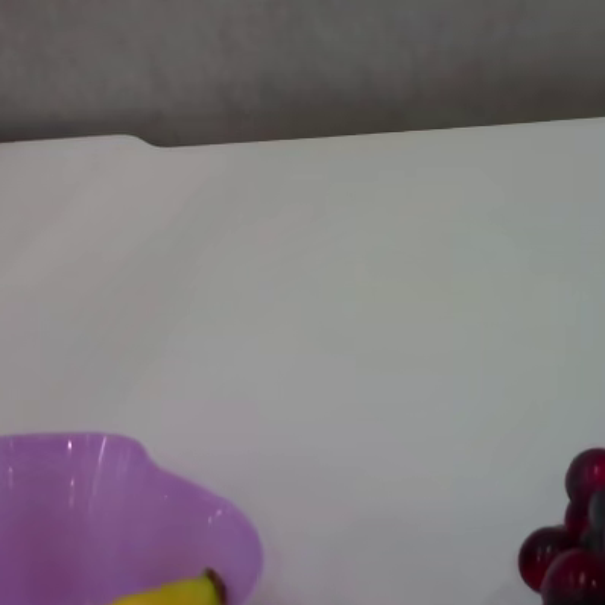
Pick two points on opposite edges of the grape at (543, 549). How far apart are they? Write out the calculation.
Actual size ≈ 1.7 cm
Endpoints: (522, 577), (561, 528)
Apparent size = sqrt((561 - 522)^2 + (577 - 528)^2) = 63 px
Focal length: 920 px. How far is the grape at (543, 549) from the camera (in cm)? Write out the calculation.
Distance from the camera = focal length * actual size / apparent size = 920 * 1.7 / 63 = 24.8 cm
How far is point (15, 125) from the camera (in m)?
0.74
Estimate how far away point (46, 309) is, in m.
0.49
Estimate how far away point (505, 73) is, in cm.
55.2
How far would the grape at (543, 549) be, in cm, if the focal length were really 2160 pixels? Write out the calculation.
Distance from the camera = focal length * actual size / apparent size = 2160 * 1.7 / 63 = 58.3 cm
